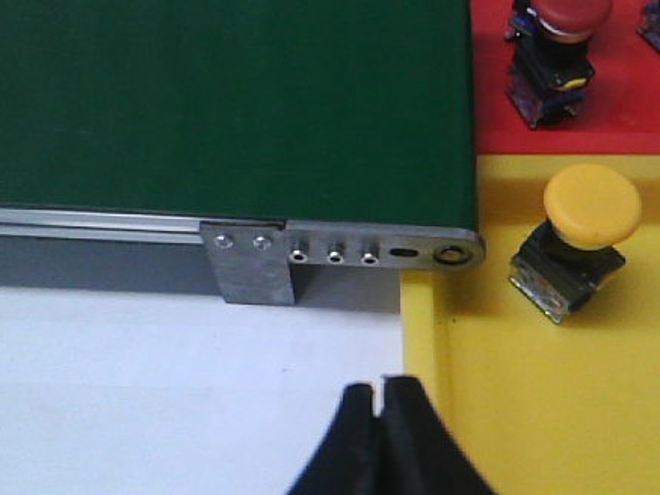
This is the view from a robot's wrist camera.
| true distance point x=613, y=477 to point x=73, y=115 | 27.1 centimeters |
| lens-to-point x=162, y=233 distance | 30.2 centimeters |
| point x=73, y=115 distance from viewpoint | 31.9 centimeters |
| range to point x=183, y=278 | 36.2 centimeters |
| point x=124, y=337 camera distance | 34.8 centimeters |
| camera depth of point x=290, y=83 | 32.8 centimeters |
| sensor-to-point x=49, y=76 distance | 33.1 centimeters |
